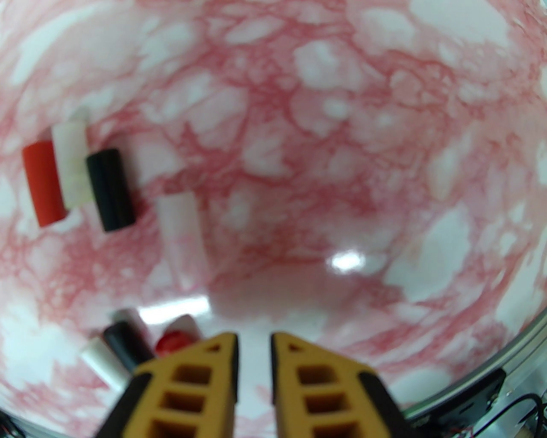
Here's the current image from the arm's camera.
What is the distance between point (148, 348) and point (55, 220), measured point to point (mm)? 75 mm.
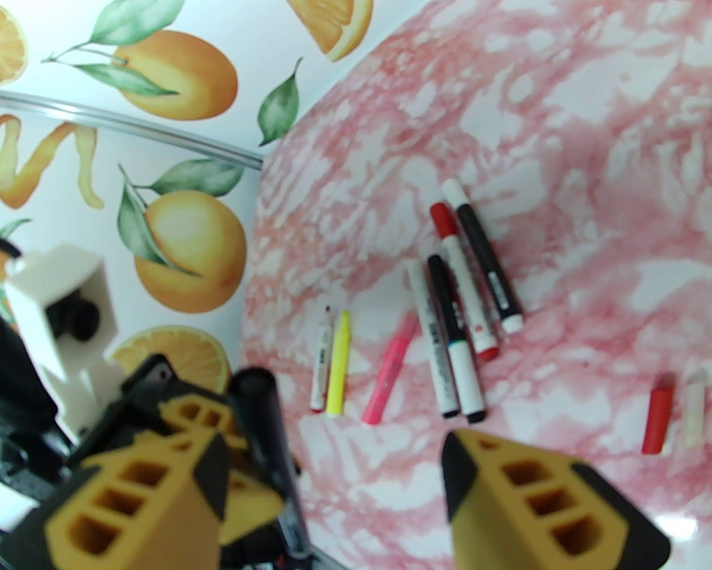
What is the distance between point (636, 353) and point (380, 471), measured point to point (mm)? 258 mm.
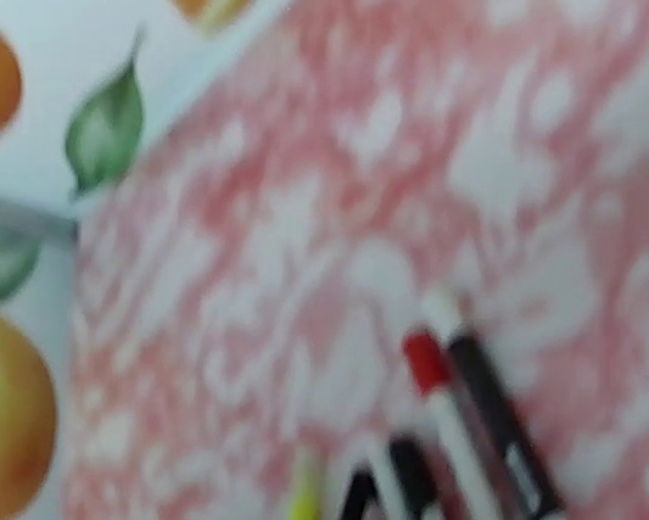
What is the distance between point (177, 385) and point (630, 193), measured point to point (mm)? 401 mm.
